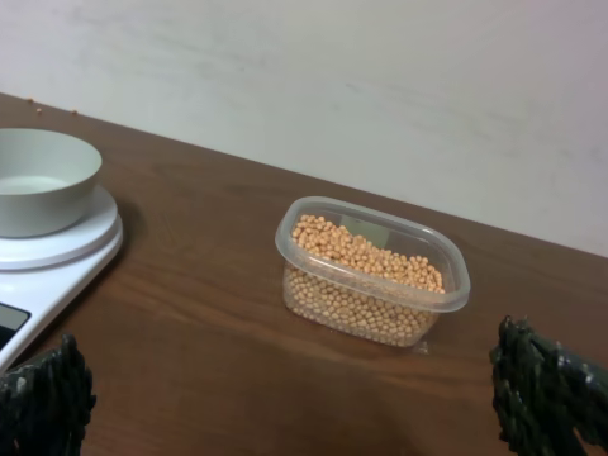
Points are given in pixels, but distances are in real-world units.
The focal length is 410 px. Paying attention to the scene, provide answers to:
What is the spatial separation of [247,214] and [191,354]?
0.217 metres

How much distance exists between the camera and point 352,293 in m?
0.324

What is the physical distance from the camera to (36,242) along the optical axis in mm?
296

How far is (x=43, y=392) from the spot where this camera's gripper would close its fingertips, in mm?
49

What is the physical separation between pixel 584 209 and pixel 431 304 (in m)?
0.434

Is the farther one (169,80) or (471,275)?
(169,80)

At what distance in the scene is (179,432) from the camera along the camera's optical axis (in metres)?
0.244

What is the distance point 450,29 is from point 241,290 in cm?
40.8

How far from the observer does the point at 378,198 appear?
61.0cm

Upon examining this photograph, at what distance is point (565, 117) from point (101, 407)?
60.7cm

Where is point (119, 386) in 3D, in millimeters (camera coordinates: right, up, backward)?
(-119, -103, -259)

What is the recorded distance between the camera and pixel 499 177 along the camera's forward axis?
594 millimetres

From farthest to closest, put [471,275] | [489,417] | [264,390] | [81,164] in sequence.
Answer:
[471,275] → [81,164] → [489,417] → [264,390]

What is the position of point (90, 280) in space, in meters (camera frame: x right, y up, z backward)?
(-0.177, -0.043, -0.330)

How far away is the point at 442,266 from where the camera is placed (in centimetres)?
36.9

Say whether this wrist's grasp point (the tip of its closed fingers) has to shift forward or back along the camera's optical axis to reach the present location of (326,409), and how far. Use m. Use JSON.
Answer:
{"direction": "forward", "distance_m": 0.190}

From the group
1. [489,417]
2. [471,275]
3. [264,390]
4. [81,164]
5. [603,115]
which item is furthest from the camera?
[603,115]

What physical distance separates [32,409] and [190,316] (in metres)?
0.256

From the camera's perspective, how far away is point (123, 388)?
0.848 feet

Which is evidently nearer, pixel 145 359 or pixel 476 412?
pixel 145 359

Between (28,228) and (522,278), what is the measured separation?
52.3 cm

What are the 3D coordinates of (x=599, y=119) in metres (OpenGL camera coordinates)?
(0.379, 0.139, -0.544)

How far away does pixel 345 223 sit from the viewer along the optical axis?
39.8 cm

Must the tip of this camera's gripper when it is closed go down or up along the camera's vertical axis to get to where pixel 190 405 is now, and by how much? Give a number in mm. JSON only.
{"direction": "down", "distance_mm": 81}

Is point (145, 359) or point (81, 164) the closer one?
point (145, 359)

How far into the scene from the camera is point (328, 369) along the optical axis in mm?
316

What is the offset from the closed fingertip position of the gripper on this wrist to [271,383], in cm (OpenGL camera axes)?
(-1.8, -7.6, -19.6)
